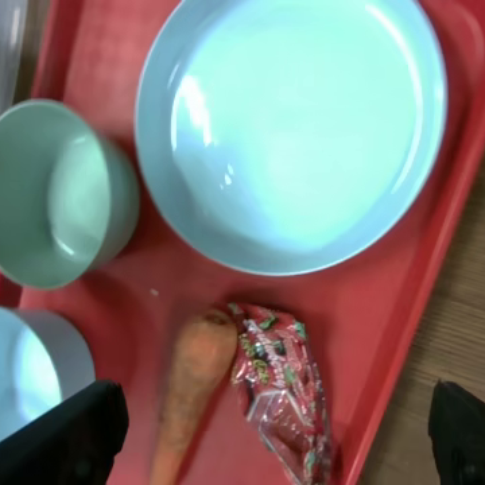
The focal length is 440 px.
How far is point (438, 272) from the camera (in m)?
0.233
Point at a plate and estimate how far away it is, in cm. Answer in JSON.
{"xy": [294, 123], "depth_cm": 26.5}
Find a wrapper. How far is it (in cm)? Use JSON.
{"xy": [279, 391], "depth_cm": 26.6}
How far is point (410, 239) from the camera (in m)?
0.249
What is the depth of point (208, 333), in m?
0.256
